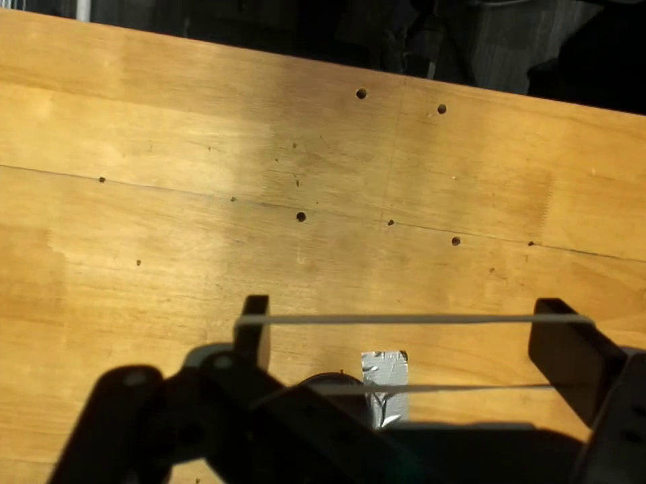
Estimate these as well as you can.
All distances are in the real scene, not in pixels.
Question: Kindly provide the distance between the spot at x=82, y=90 and the spot at x=230, y=52.
Answer: 144 mm

Question: Depth reading at the pale elastic at x=398, y=318? Write "none" for anything that's not in the picture.
Answer: 508 mm

